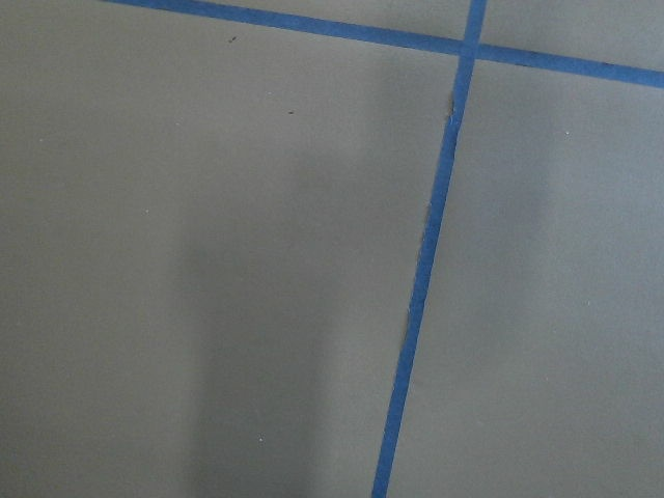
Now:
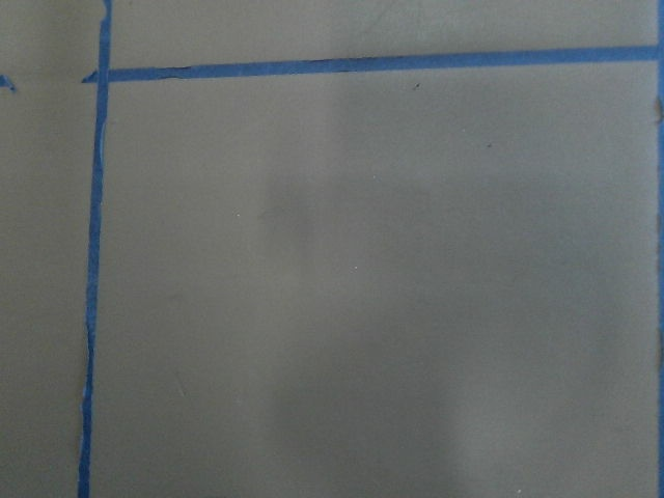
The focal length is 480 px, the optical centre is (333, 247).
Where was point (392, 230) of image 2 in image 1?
[189, 179]
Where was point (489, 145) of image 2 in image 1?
[291, 111]
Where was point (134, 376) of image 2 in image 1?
out of view
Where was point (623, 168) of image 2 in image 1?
[408, 155]
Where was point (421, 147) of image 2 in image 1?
[228, 102]
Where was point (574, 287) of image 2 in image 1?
[345, 260]
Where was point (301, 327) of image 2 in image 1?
[89, 260]
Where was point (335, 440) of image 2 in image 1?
[108, 371]
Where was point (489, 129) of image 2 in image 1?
[294, 95]
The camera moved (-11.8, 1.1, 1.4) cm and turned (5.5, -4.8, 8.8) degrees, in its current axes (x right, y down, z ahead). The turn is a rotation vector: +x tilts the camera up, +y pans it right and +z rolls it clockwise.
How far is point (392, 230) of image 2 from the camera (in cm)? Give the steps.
Match in image 1: (189, 179)
Lens distortion: small
Without the rotation = (189, 179) rotated by (-5.5, 4.8, -8.8) degrees = (228, 245)
Disparity in x = 228 - 392 = -164 px
Pixels from centre = 228 - 333 = -105 px
Depth = (focal length * move right - pixels from centre * move ahead) / disparity = (480 * (-11.8) - (-105) * 1.4) / (-164) = (-5664 - (-147)) / (-164) = -5517 / (-164) = 33.6 cm
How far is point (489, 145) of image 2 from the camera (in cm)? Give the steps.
Match in image 1: (291, 111)
Lens distortion: small
Without the rotation = (291, 111) rotated by (-5.5, 4.8, -8.8) degrees = (315, 165)
Disparity in x = 315 - 489 = -174 px
Pixels from centre = 315 - 333 = -18 px
Depth = (focal length * move right - pixels from centre * move ahead) / disparity = (480 * (-11.8) - (-18) * 1.4) / (-174) = (-5664 - (-25.2)) / (-174) = -5638.8 / (-174) = 32.4 cm
